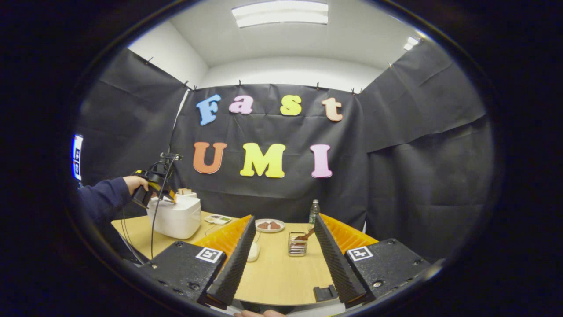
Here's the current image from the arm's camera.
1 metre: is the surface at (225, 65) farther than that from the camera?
yes

